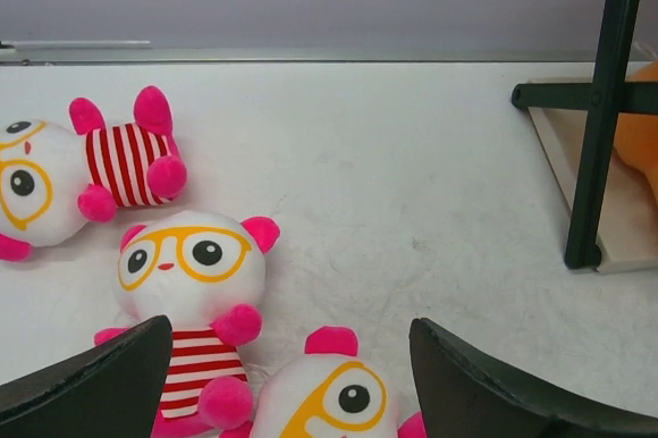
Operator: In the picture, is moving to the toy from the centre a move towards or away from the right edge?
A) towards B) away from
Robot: B
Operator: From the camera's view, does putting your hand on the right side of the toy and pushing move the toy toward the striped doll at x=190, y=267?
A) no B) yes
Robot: A
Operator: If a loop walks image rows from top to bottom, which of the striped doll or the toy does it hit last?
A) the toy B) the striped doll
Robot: B
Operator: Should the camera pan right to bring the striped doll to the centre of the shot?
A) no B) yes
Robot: A
